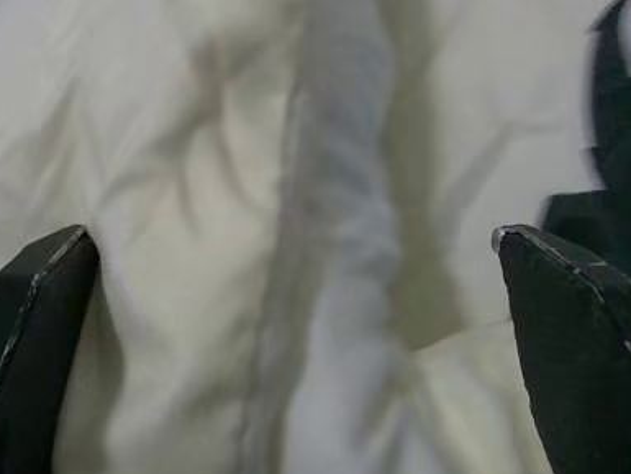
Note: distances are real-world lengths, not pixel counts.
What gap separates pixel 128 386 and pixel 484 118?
0.159m

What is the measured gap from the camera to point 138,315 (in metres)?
0.096

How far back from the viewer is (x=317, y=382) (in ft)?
0.354

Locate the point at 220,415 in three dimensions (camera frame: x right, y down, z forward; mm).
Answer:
(-13, 24, 93)

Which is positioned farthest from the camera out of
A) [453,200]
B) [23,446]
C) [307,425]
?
[453,200]

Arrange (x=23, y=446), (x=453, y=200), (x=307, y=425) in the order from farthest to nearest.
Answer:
(x=453, y=200), (x=307, y=425), (x=23, y=446)

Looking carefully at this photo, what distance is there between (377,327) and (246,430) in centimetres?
3.5

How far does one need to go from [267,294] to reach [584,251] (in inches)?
1.82

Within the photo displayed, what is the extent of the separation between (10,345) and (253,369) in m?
0.035

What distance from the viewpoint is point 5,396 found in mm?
71

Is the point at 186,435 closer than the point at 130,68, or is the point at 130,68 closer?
the point at 186,435

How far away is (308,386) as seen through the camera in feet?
0.352

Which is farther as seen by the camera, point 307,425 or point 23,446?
point 307,425

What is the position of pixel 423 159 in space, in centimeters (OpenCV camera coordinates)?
(3.4, -2.5, 21.4)

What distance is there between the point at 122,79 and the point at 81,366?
2.05 inches

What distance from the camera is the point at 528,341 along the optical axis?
0.103 meters

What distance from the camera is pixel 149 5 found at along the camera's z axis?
0.125 metres

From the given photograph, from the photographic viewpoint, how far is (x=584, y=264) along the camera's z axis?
3.73 inches

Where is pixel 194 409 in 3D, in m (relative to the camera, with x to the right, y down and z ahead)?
(-0.017, 0.023, 0.092)

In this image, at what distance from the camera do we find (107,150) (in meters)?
0.109

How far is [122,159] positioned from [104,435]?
44mm

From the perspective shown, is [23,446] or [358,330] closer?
[23,446]

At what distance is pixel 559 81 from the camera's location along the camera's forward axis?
8.59 inches
